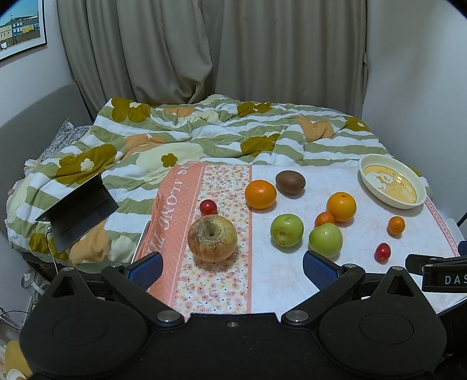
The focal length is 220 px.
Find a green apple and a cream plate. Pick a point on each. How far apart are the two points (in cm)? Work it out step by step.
Green apple: at (287, 226), depth: about 32.1 cm
Cream plate: at (391, 181), depth: about 44.9 cm
Difference across the image: about 33.6 cm
Depth difference = 44.9 - 32.1 = 12.8 cm
Distance = sqrt(difference across the image^2 + depth difference^2) = sqrt(33.6^2 + 12.8^2) = 36.0 cm
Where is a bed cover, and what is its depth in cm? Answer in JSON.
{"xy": [133, 143], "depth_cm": 92.3}
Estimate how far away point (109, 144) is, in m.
0.91
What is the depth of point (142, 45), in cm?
104.9
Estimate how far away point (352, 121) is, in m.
1.11
